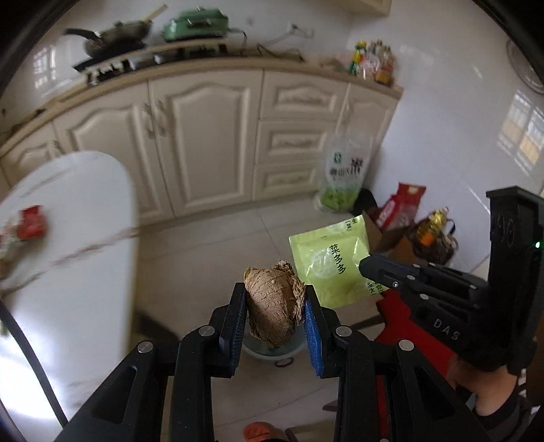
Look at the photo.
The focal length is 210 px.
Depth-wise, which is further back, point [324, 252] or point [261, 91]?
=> point [261, 91]
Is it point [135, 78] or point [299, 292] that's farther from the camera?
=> point [135, 78]
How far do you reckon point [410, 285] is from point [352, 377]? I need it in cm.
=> around 13.8 cm
